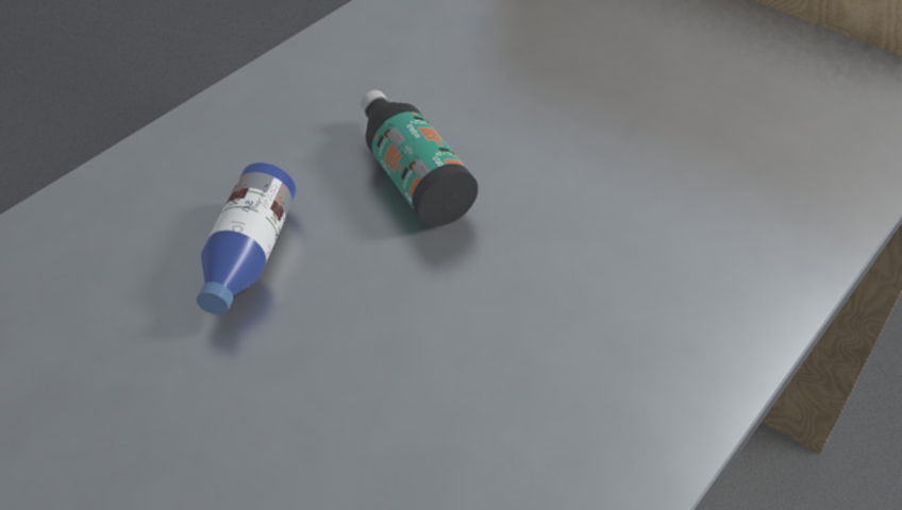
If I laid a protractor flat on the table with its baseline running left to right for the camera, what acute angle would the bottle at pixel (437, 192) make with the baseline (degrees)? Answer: 62 deg.
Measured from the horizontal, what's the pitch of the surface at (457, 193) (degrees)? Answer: 90 deg.
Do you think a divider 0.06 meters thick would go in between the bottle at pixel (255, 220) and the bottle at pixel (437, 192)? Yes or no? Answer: Yes.
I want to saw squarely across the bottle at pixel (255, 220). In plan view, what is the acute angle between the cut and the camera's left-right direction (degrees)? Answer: 11 deg.
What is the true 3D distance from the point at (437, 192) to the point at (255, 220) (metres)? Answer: 0.18 meters.
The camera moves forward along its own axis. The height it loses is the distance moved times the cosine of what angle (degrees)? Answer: 44 deg.
